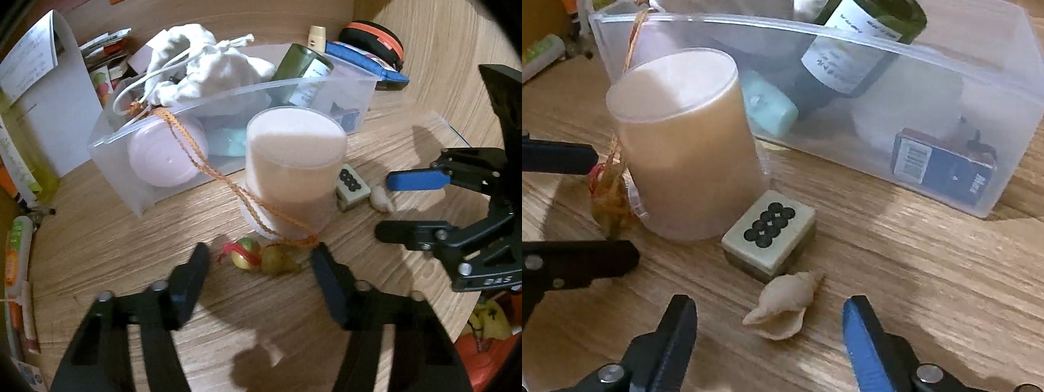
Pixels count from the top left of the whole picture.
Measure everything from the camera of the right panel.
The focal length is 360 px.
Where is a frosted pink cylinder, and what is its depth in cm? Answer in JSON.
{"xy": [686, 145], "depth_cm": 11.8}
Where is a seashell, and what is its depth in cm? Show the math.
Location: (781, 304)
Opposite edges: (763, 337), (806, 271)
Apparent size = sqrt((806 - 763)^2 + (337 - 271)^2) = 79 px
Physical size ≈ 2.9 cm
Depth = focal length * physical size / apparent size = 360 * 2.9 / 79 = 13.2 cm
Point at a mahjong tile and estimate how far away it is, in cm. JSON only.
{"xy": [770, 232], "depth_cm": 13.8}
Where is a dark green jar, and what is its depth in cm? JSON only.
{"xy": [860, 29], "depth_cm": 12.1}
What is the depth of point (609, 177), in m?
0.163
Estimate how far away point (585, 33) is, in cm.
37.6
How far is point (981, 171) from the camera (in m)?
0.135
